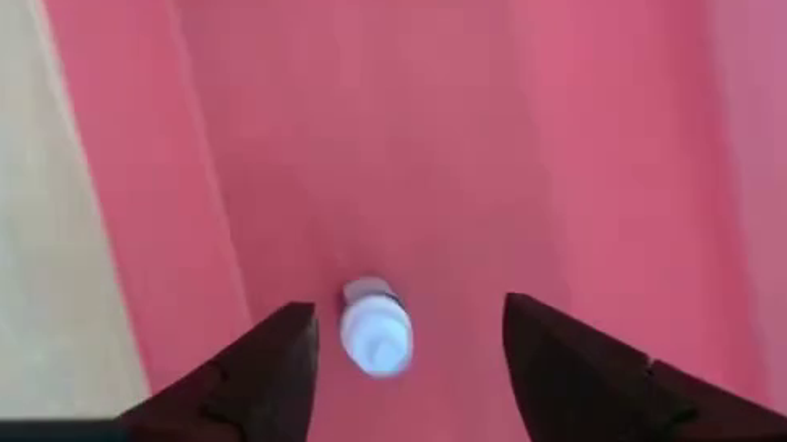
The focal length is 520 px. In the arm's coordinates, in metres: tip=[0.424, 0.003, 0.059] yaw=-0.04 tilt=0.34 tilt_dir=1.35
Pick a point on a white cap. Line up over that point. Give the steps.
White cap: at (376, 321)
Where the gripper would land: (400, 297)
Gap right in the picture ≈ -0.006 m
Gap up in the picture ≈ -0.004 m
Picture right, in the arm's axes = (cos(yaw), sin(yaw)) = (cos(-0.04), sin(-0.04)) = (0.999, -0.040)
Picture up, in the arm's axes = (-sin(yaw), cos(yaw)) = (0.040, 0.999)
Move = gap right × picture right + gap up × picture up = -0.006 × (0.999, -0.040) + (-0.004) × (0.040, 0.999) = (-0.006, -0.004) m
Target = tip + move = (0.424, 0.003) + (-0.006, -0.004) = (0.418, -0.001) m
Distance to move = √((-0.006)² + (-0.004)²) = 0.007 m
Lined up before moving (within 0.02 m)? 0.007 < 0.02, so yes
